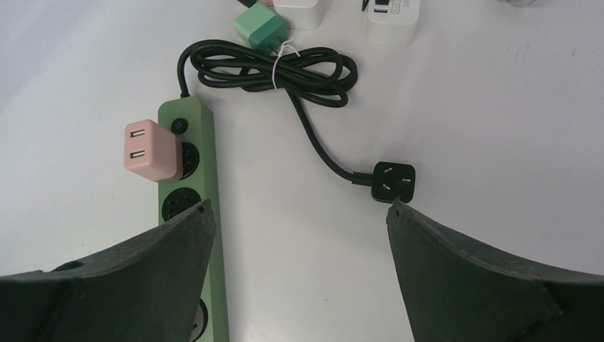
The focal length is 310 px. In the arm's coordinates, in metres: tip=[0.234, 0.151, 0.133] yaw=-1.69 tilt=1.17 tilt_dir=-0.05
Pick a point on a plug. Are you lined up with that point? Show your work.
Plug: pixel (393, 179)
Spot straight below the gripper: (323, 229)
Offset right in the image ≈ 0.060 m
Offset up in the image ≈ 0.038 m
Image right, in the arm's axes = (cos(yaw), sin(yaw)) = (cos(-1.69), sin(-1.69)) = (-0.119, -0.993)
Image up, in the arm's axes = (-sin(yaw), cos(yaw)) = (0.993, -0.119)
Move = offset right · image right + offset up · image up = 0.060 · (-0.119, -0.993) + 0.038 · (0.993, -0.119) = (0.031, -0.064) m
Target = tip + move = (0.234, 0.151) + (0.031, -0.064) = (0.265, 0.087) m
Distance to move = √(0.031² + (-0.064)²) = 0.071 m
Lined up (within 0.02 m)? 0.071 ≥ 0.02, so no
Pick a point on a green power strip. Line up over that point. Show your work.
Green power strip: pixel (185, 108)
Spot straight below the gripper: (323, 229)
Offset right in the image ≈ -0.129 m
Offset up in the image ≈ 0.113 m
Image right, in the arm's axes = (cos(yaw), sin(yaw)) = (cos(-1.69), sin(-1.69)) = (-0.119, -0.993)
Image up, in the arm's axes = (-sin(yaw), cos(yaw)) = (0.993, -0.119)
Move = offset right · image right + offset up · image up = -0.129 · (-0.119, -0.993) + 0.113 · (0.993, -0.119) = (0.128, 0.115) m
Target = tip + move = (0.234, 0.151) + (0.128, 0.115) = (0.362, 0.266) m
Distance to move = √(0.128² + 0.115²) = 0.172 m
Already lined up (within 0.02 m)? 0.172 ≥ 0.02, so no
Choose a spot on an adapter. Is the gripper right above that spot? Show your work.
Adapter: pixel (393, 14)
Spot straight below the gripper: (323, 229)
Offset right in the image ≈ 0.072 m
Offset up in the image ≈ 0.202 m
Image right, in the arm's axes = (cos(yaw), sin(yaw)) = (cos(-1.69), sin(-1.69)) = (-0.119, -0.993)
Image up, in the arm's axes = (-sin(yaw), cos(yaw)) = (0.993, -0.119)
Move = offset right · image right + offset up · image up = 0.072 · (-0.119, -0.993) + 0.202 · (0.993, -0.119) = (0.192, -0.096) m
Target = tip + move = (0.234, 0.151) + (0.192, -0.096) = (0.426, 0.055) m
Distance to move = √(0.192² + (-0.096)²) = 0.215 m
Lined up (within 0.02 m)? 0.215 ≥ 0.02, so no
